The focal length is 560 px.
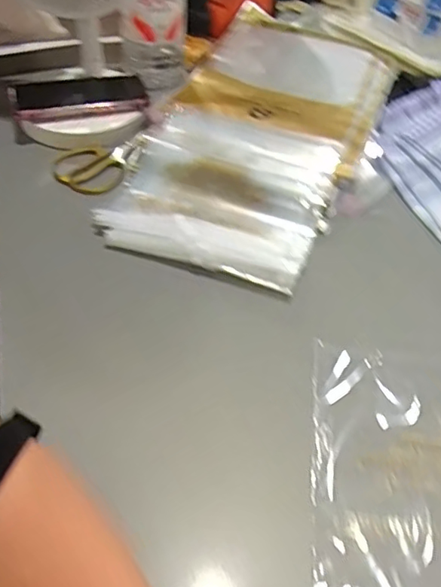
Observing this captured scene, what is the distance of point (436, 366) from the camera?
1.652 ft

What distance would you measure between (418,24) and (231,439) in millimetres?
728

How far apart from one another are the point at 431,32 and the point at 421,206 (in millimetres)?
431

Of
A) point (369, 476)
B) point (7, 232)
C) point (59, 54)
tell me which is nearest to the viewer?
point (369, 476)

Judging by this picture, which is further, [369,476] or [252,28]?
[252,28]

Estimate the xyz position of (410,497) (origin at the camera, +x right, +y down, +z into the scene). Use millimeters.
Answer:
(142, 151, 430)

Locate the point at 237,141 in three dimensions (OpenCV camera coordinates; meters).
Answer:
(0.021, -0.190, 0.685)

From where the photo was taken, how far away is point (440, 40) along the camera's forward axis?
0.899 meters

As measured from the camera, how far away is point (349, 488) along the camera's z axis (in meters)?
0.433

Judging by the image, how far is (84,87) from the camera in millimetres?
765

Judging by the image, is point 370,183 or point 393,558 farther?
point 370,183

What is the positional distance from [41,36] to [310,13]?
497mm

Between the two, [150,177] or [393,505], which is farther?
[150,177]

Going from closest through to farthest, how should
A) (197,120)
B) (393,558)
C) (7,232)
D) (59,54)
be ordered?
(393,558), (7,232), (197,120), (59,54)

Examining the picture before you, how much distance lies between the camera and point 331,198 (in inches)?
24.61

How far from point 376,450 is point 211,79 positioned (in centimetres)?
56.7

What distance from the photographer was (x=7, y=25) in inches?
28.49

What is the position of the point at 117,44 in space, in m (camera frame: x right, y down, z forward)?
(-0.159, -0.384, 0.836)

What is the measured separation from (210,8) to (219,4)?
0.032 metres

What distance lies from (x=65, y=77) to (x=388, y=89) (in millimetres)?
473

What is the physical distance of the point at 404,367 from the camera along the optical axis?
498mm

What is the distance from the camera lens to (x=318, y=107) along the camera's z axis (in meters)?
0.755

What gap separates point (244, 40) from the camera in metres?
0.864
